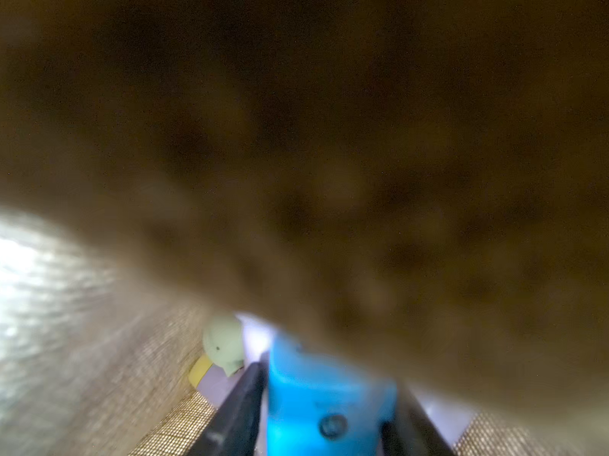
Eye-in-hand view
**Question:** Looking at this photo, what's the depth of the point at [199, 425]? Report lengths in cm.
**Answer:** 15.9 cm.

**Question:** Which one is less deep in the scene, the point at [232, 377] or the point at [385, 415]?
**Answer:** The point at [385, 415].

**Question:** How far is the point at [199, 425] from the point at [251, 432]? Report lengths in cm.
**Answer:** 10.7 cm.

